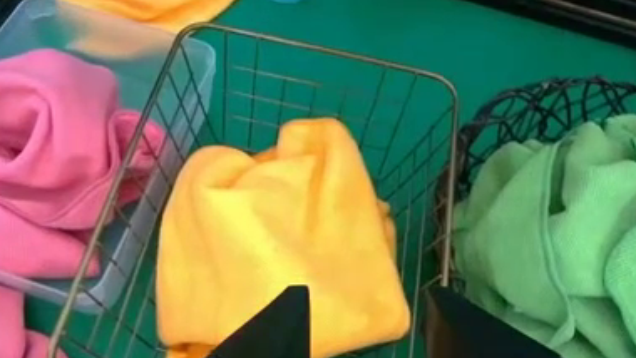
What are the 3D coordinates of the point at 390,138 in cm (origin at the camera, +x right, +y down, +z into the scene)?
(7.1, -4.0, 54.3)

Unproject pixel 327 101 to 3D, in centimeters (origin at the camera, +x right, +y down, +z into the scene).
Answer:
(0.9, -7.9, 56.2)

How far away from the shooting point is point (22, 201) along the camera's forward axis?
0.395m

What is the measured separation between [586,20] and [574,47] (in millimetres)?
39

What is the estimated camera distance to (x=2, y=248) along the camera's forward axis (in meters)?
0.379

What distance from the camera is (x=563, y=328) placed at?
0.332 metres

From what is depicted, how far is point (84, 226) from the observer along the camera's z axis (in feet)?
1.350

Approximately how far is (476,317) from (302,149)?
14.39 inches

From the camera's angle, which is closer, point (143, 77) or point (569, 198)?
point (569, 198)

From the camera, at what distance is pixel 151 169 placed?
41.2cm

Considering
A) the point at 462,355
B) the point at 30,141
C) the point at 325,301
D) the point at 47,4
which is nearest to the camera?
the point at 462,355

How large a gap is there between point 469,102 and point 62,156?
40.5cm

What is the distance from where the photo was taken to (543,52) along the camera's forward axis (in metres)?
0.647

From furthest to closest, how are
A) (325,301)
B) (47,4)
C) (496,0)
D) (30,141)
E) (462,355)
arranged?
1. (496,0)
2. (47,4)
3. (30,141)
4. (325,301)
5. (462,355)

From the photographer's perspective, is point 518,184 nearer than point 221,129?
Yes

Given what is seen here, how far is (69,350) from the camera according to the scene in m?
0.396

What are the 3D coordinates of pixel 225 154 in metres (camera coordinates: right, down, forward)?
(-0.069, -0.017, 0.402)

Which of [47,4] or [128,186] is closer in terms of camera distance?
[128,186]

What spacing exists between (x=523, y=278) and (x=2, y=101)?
39.4 cm

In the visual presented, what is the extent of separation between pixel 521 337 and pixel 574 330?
1.016 ft

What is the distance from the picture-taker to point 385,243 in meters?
0.404

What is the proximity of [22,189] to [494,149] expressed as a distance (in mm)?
390

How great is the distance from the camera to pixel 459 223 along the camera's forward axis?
44.1 cm
